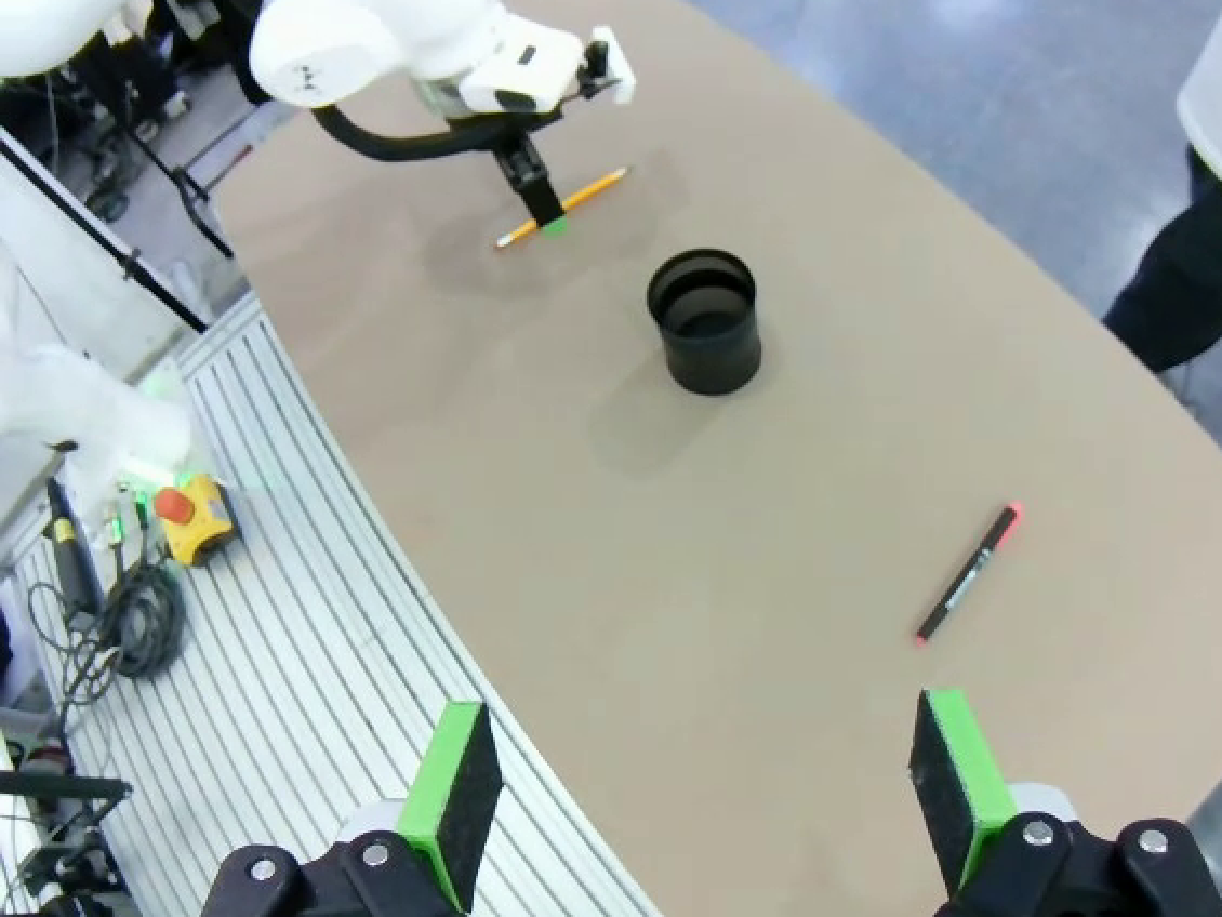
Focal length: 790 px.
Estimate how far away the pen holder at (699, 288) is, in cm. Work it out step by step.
True size ≈ 11.8 cm
Edge pixels: (697, 249), (709, 393)
Apparent size = √((709 - 697)² + (393 - 249)²) = 144 px
Depth = focal length × true size / apparent size = 790 × 11.8 / 144 = 64.7 cm
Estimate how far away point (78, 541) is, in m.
0.836
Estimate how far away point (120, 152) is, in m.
2.261
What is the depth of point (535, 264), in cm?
71.8
